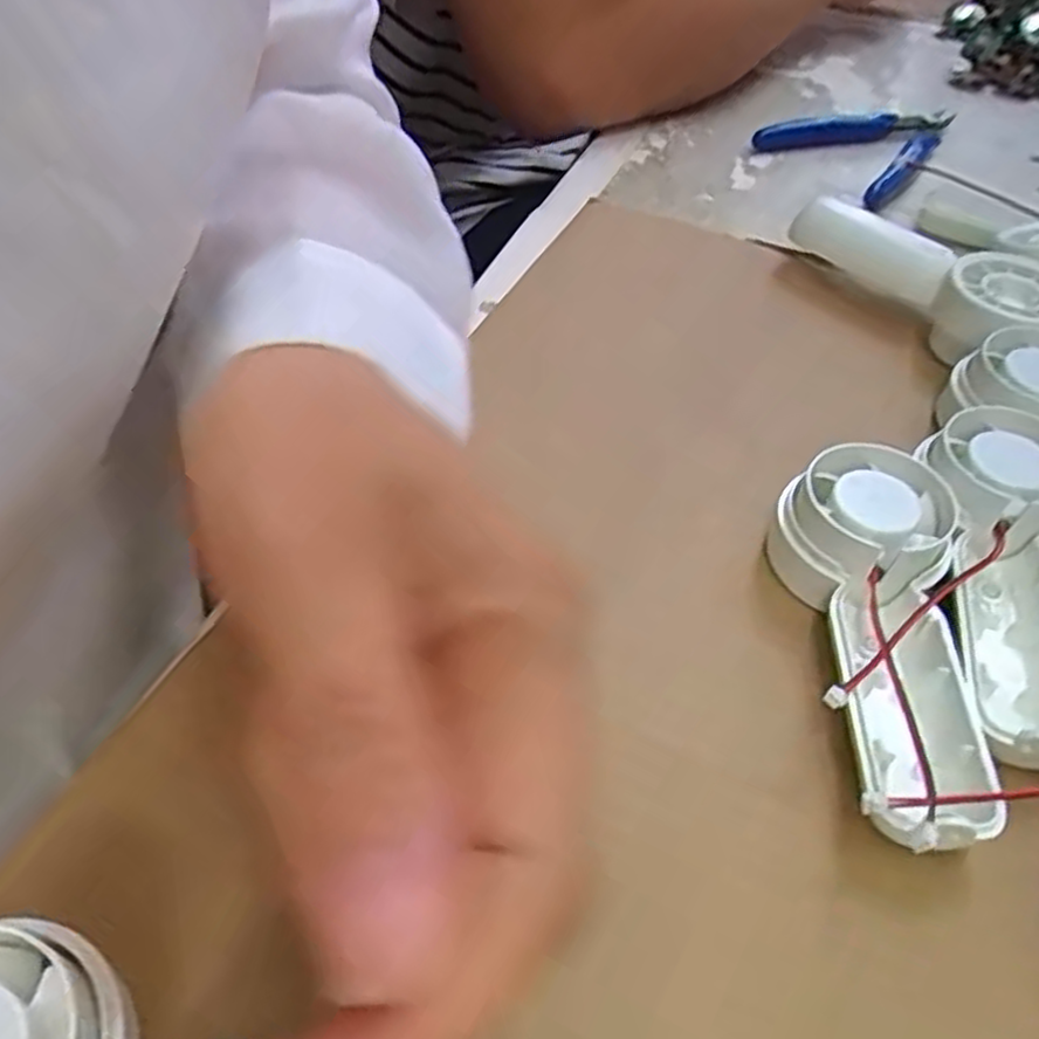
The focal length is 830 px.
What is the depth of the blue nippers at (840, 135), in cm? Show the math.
Edges: (751, 139), (936, 147)
Physical size: about 9.8 cm
Apparent size = sqrt((936 - 751)^2 + (147 - 139)^2) = 185 px
Distance = focal length * physical size / apparent size = 830 * 9.8 / 185 = 44.0 cm
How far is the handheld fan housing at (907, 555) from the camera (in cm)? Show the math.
Edges: (845, 443), (915, 852)
Physical size: about 10.7 cm
Apparent size = sqrt((915 - 845)^2 + (852 - 443)^2) = 415 px
Distance = focal length * physical size / apparent size = 830 * 10.7 / 415 = 21.4 cm
